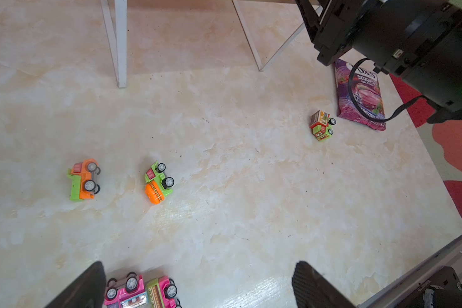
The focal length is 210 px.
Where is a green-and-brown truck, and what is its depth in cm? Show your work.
Location: (321, 125)
Endpoints: (313, 114), (331, 136)
Span in pixels = √((331 − 313)² + (136 − 114)²) = 28 px
Actual span ≈ 5.4 cm
Depth = focal length × actual span / span in pixels = 210 × 5.4 / 28 = 40.5 cm
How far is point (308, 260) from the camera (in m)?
0.35
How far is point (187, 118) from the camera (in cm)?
35.9
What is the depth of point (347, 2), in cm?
18.0
